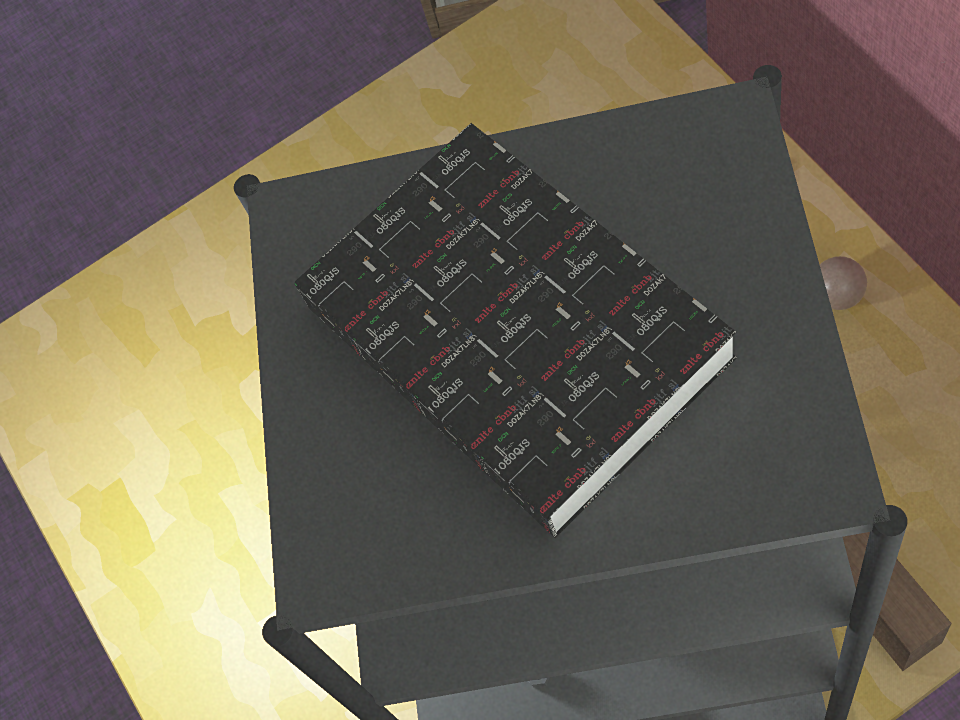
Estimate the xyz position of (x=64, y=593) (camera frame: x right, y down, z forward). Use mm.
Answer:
(-662, 372, 2267)

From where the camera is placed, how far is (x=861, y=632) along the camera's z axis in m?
0.962

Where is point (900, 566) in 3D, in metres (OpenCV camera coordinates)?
(0.389, 0.191, 1.318)

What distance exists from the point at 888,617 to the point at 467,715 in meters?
0.406

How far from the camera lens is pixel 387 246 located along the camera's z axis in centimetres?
86.9

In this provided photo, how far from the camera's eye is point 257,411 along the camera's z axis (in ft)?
5.199

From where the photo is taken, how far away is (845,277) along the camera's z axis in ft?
4.832

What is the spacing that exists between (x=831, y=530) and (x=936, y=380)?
2.431 feet

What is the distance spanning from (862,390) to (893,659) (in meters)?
0.281

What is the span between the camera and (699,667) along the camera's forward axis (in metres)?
1.168

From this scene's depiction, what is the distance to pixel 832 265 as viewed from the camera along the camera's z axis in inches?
58.34

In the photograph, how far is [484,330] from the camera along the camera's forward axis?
32.81 inches

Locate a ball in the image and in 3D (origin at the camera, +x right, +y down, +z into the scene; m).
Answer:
(843, 282), at (0.376, -0.080, 1.473)

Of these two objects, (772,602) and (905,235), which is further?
(905,235)

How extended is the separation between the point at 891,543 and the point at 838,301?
0.727 m

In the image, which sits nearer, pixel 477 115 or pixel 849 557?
pixel 849 557

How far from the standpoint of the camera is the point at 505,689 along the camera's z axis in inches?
46.72

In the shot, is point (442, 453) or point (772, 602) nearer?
point (442, 453)
